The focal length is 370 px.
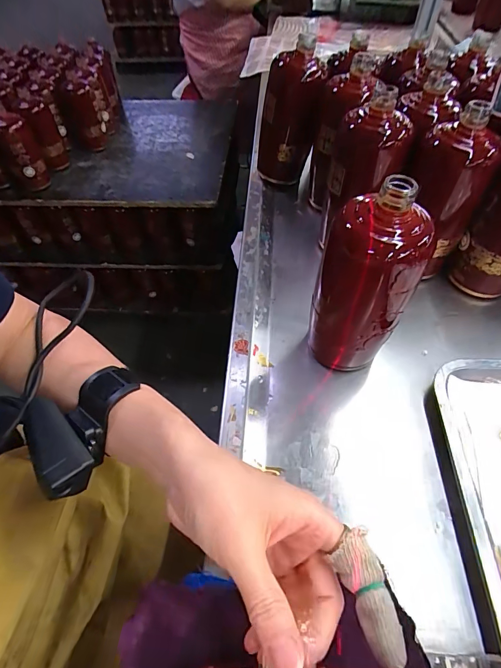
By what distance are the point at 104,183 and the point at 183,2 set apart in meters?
0.68

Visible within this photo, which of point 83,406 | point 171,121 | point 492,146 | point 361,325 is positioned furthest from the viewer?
point 171,121

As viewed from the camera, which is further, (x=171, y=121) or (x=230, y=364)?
(x=171, y=121)

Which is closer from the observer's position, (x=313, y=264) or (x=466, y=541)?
(x=466, y=541)

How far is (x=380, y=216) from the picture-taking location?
27.7 cm

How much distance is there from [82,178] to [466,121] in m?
0.89

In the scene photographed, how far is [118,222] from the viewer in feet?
3.32

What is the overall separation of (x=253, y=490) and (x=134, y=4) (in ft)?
9.06

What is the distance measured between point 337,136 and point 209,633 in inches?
19.64

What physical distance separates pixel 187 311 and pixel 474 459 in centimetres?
95.6

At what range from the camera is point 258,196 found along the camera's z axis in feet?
1.94

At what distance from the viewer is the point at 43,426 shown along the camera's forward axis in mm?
261

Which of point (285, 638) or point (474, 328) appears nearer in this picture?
point (285, 638)

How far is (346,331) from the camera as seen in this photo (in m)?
0.35

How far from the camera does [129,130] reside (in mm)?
1160

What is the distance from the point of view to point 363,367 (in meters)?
0.39

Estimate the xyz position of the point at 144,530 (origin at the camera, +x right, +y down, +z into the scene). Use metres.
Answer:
(-0.108, 0.199, 0.375)

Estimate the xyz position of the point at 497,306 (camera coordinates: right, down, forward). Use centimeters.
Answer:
(31.1, -3.5, 46.6)

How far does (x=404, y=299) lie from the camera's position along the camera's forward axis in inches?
12.06

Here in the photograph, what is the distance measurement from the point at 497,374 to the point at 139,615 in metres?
0.38

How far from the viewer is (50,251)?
3.530 ft

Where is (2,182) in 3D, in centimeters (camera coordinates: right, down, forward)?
(-62.9, -38.4, 93.8)

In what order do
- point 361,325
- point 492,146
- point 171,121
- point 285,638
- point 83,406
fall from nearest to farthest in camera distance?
point 285,638, point 83,406, point 361,325, point 492,146, point 171,121
